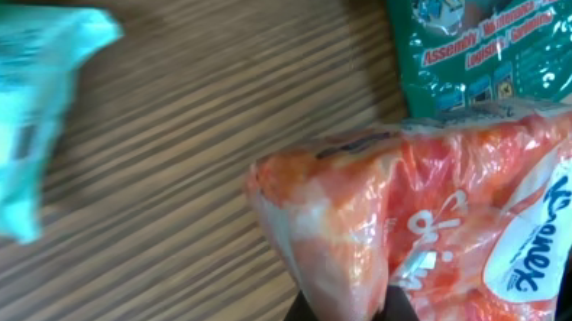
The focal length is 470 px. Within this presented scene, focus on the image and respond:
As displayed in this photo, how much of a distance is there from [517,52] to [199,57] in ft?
0.507

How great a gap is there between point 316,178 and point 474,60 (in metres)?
0.168

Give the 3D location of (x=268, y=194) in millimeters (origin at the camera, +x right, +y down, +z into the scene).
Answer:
(-3, 6, 80)

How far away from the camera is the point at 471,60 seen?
8.32 inches

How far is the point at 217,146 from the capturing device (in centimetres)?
20.6

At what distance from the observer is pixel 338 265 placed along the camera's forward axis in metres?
0.073

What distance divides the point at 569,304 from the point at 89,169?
29.8 centimetres

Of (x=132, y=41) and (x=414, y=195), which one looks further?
(x=132, y=41)

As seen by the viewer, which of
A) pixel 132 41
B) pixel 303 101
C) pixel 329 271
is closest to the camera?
pixel 329 271

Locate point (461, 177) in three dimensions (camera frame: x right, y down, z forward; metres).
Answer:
(0.035, 0.003, 0.090)

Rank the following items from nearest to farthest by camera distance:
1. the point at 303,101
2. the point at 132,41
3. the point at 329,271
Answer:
the point at 329,271
the point at 132,41
the point at 303,101

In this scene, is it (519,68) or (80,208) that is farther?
(519,68)

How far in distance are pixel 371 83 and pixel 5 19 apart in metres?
0.144

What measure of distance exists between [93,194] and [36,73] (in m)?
0.066

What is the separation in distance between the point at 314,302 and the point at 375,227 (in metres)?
0.015

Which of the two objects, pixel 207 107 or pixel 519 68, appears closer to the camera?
pixel 207 107

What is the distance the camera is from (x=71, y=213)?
0.195 metres

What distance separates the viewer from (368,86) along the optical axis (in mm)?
222

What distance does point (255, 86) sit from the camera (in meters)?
0.205

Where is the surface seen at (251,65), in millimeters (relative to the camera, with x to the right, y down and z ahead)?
(-14, -40, 203)

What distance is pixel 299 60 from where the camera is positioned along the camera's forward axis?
20.9cm

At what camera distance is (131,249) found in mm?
206

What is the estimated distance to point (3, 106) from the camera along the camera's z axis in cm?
14.0
